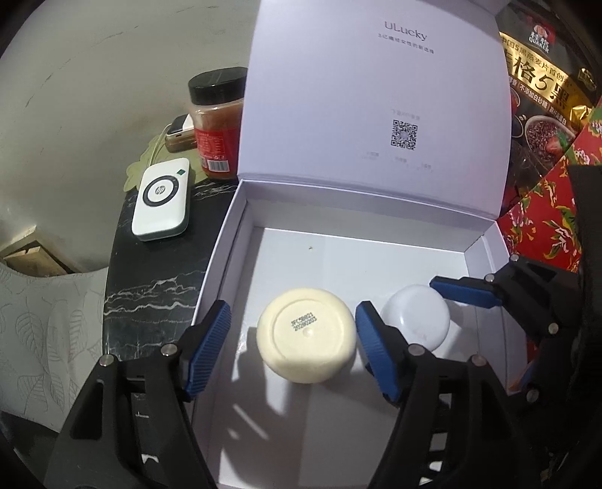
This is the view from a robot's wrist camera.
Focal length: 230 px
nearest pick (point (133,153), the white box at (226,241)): white box at (226,241)
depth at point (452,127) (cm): 12.5
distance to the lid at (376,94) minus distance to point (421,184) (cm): -2.0
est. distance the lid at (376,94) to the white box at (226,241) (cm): 13.9
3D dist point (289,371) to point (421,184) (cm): 14.7
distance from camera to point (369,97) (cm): 12.7
